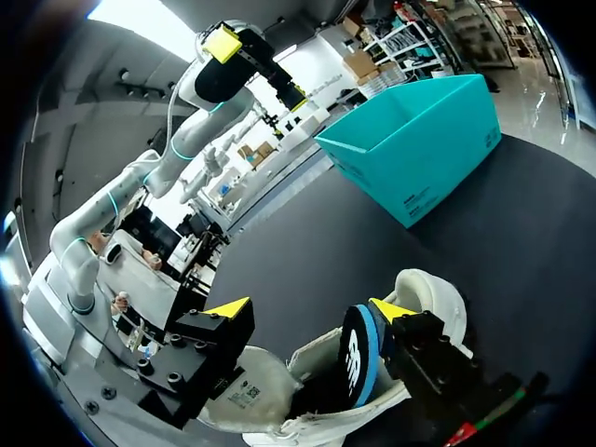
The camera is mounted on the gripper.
<question>Which of point (293,271) and point (209,174) is at the greater distance from the camera?</question>
<answer>point (209,174)</answer>
<question>Estimate how far from the lens point (191,110) is. (Unit: centimeters)</question>
<answer>334.4</answer>
<question>camera to point (370,94) distance pls
(Unit: centimeters)</question>
<answer>200.0</answer>
